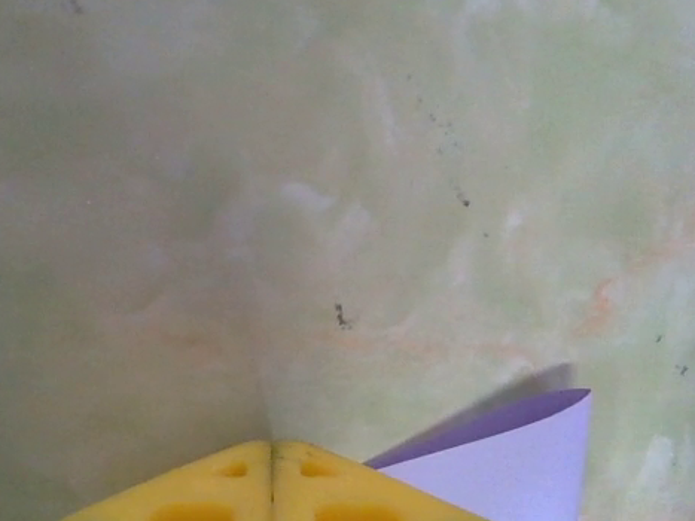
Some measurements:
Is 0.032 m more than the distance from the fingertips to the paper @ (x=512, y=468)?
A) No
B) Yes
A)
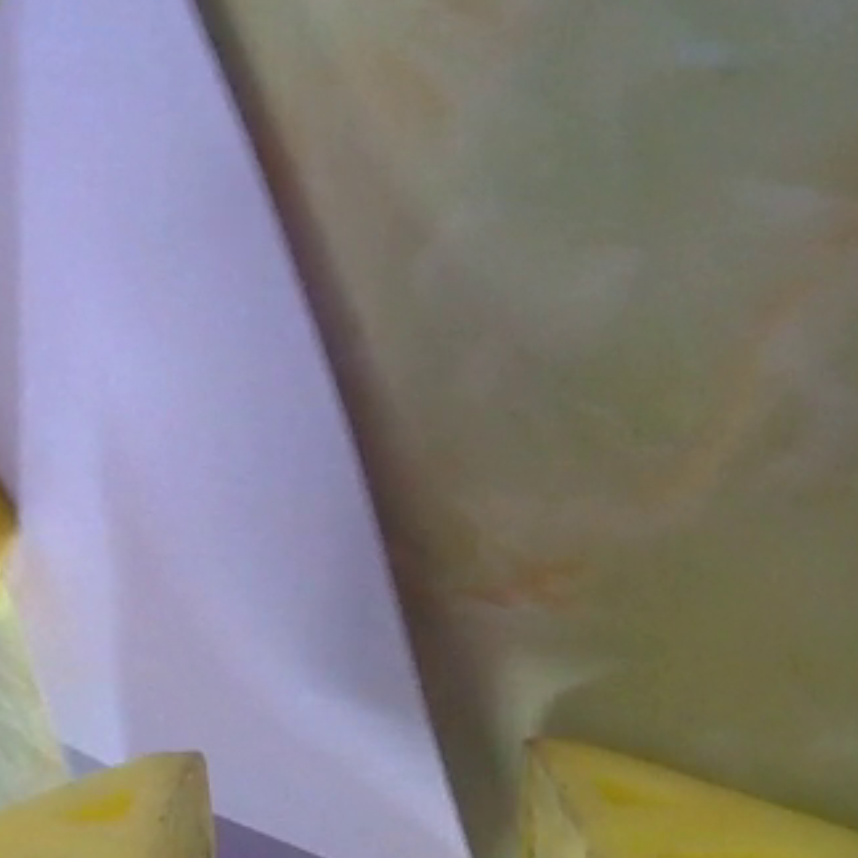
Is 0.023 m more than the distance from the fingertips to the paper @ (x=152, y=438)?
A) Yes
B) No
B)
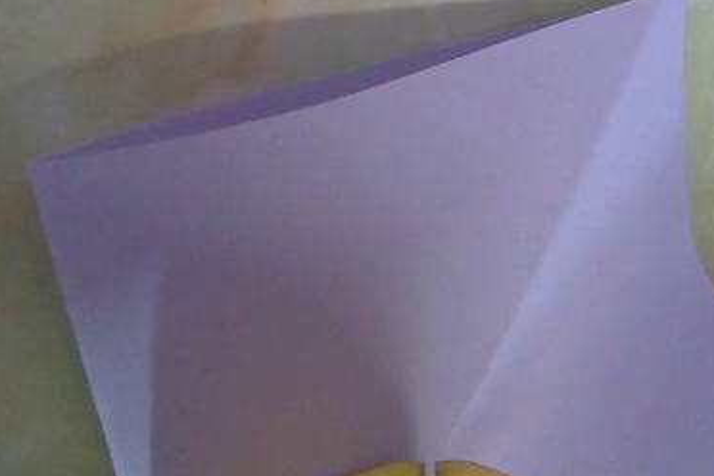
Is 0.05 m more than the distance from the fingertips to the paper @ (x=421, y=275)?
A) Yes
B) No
A)
